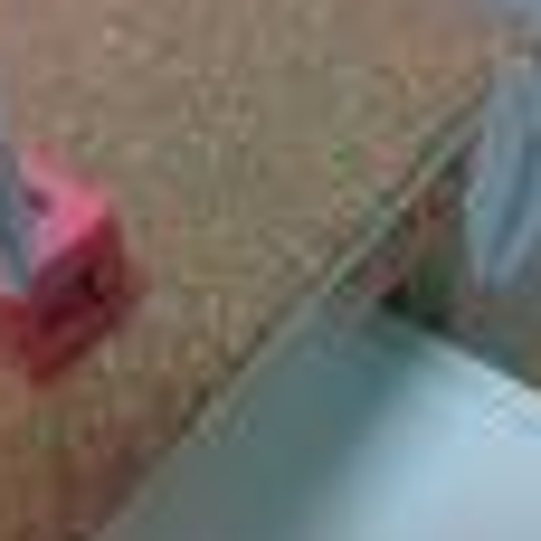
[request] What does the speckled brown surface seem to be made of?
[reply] Cork
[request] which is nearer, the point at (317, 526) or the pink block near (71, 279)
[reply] pink block near (71, 279)
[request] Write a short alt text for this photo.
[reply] Robot gripper above a speckled brown surface
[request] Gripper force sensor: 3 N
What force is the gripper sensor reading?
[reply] 3 N
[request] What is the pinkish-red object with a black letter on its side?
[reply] A letter block
